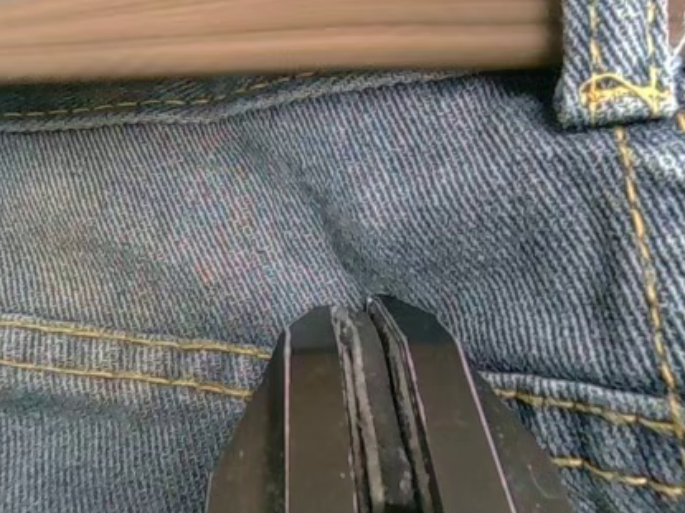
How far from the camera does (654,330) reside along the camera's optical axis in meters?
0.080

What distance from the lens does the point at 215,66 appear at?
0.095 metres

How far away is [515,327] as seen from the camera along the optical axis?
0.092 m

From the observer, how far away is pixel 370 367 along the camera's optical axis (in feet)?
0.249

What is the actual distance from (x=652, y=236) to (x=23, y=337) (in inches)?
3.70

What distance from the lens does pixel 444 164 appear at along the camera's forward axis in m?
0.093

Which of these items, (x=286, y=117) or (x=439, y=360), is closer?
(x=439, y=360)

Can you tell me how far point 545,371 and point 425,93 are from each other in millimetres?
43

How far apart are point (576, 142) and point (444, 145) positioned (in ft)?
0.059

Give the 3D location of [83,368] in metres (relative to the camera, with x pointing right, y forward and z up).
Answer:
(-0.041, 0.101, -0.018)

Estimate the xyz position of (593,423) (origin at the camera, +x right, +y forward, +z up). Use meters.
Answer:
(0.032, 0.084, -0.021)

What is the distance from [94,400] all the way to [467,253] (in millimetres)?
61

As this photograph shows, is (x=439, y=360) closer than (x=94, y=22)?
Yes

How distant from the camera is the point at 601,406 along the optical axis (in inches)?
3.29

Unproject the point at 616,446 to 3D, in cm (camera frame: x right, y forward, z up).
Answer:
(3.5, 8.3, -2.4)

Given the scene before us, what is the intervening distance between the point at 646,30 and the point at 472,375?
0.050 m

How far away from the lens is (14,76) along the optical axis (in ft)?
0.325

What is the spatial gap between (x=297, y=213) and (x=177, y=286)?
22mm

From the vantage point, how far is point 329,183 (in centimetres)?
10.0

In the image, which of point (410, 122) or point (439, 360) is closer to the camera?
point (439, 360)

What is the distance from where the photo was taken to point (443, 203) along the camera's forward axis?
0.306ft
